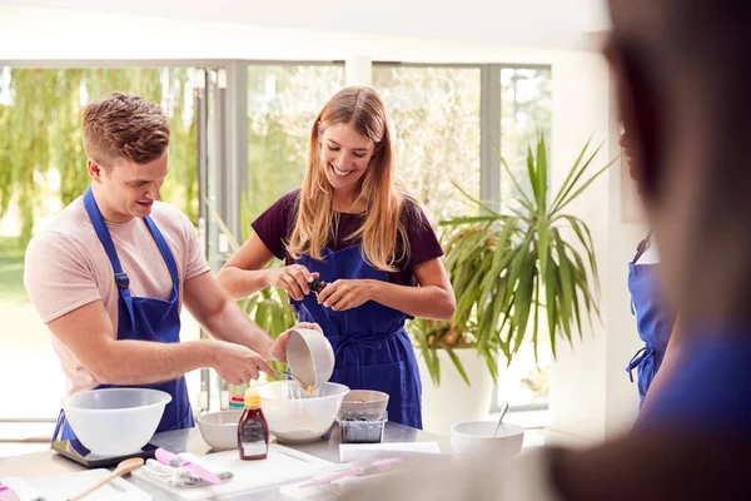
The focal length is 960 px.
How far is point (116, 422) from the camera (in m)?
2.093
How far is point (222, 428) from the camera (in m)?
2.242
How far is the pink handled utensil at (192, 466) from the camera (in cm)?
201.2
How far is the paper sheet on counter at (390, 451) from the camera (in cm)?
217.6
